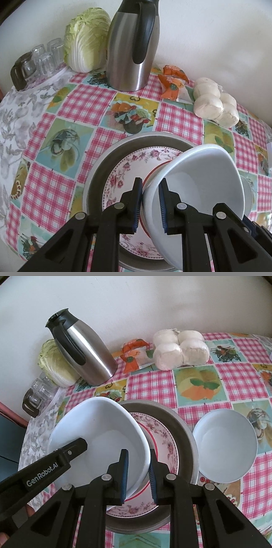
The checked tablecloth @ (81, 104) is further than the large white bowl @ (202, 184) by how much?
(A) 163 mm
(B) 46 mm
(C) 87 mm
(A) 163 mm
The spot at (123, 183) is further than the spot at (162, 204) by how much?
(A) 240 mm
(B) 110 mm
(B) 110 mm
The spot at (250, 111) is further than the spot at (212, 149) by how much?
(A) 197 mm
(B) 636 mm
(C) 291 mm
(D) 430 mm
(C) 291 mm
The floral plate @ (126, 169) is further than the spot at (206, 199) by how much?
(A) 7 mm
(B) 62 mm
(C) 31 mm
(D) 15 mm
(B) 62 mm
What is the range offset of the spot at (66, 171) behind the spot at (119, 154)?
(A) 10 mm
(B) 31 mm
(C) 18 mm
(B) 31 mm
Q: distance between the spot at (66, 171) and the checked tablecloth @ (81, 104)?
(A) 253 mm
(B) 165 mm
(B) 165 mm
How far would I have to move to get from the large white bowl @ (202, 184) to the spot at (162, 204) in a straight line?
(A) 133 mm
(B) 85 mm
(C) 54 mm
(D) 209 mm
(B) 85 mm
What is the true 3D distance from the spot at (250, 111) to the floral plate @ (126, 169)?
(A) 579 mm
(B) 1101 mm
(A) 579 mm
